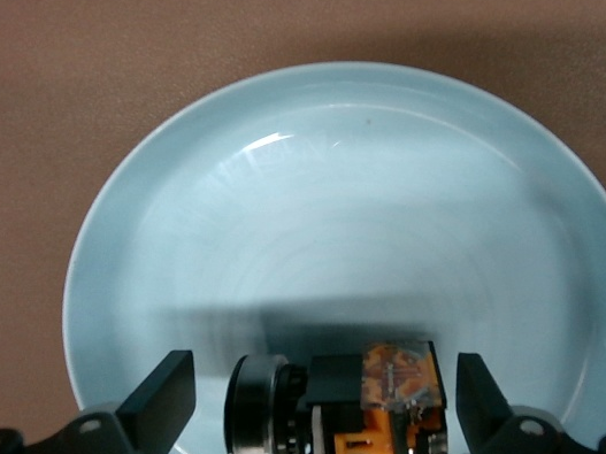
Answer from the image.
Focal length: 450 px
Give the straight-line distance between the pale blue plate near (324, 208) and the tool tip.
Something like 6.5 cm.

